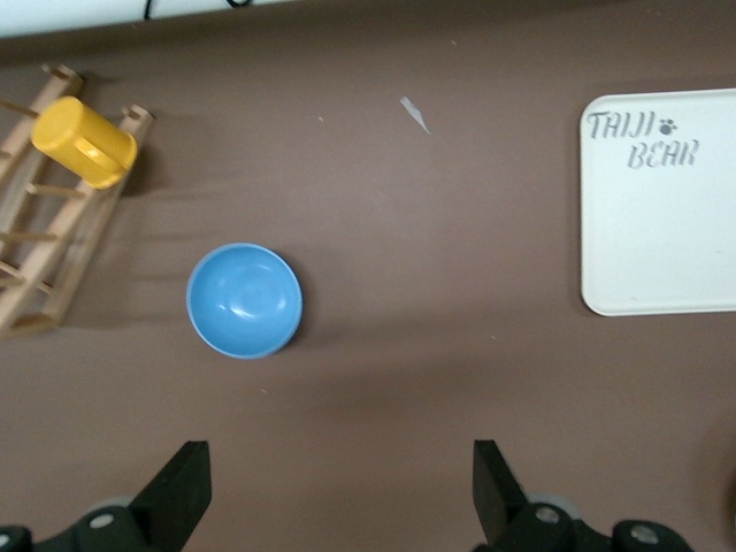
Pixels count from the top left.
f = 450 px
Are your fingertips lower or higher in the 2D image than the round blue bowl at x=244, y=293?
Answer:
lower
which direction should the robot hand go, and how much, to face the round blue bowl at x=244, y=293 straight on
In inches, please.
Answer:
5.8 in to the left; 0.5 in up
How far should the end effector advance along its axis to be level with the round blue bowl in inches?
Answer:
15.4 in
